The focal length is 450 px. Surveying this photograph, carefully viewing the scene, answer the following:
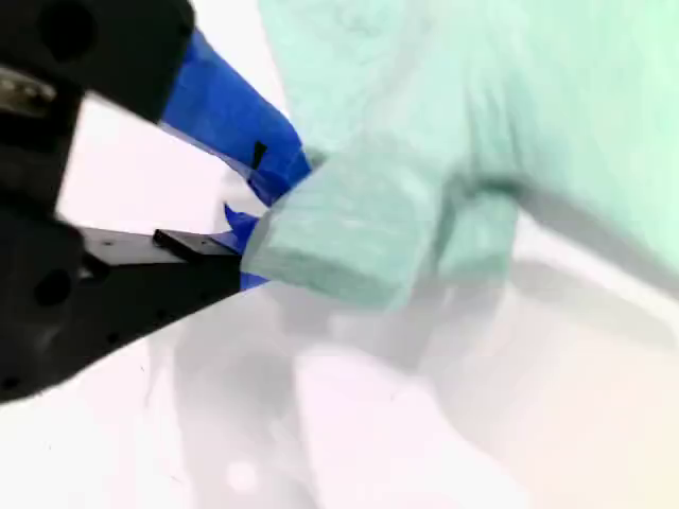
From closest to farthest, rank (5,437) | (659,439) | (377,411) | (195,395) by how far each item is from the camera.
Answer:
(659,439) < (377,411) < (195,395) < (5,437)

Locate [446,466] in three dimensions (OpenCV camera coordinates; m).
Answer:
(0.022, 0.064, 0.122)

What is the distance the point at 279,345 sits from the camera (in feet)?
0.522

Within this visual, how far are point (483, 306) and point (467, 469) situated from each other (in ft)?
0.150

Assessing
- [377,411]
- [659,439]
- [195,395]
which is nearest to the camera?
[659,439]

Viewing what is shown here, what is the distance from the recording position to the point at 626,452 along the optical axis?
0.324ft

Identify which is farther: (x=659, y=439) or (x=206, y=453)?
(x=206, y=453)

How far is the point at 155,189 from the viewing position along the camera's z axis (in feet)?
0.692

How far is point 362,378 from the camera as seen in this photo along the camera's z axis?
138 millimetres

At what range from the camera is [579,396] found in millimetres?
104

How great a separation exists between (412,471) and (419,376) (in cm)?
2.8

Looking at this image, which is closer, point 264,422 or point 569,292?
point 569,292

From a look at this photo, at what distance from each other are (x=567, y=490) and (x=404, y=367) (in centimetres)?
4.8

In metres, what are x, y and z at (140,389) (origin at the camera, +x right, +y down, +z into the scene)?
(-0.098, 0.070, 0.204)

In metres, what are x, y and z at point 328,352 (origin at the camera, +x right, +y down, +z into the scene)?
(-0.011, 0.038, 0.146)

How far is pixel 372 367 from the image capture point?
0.447ft

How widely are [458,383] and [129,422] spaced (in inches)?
6.40

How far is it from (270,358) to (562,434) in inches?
3.77

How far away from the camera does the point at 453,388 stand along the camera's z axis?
0.121 meters

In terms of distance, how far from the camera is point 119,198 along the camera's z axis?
0.741ft

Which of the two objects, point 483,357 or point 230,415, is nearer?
point 483,357

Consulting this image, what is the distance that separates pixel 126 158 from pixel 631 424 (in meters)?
0.231

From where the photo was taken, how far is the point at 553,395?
0.351 feet
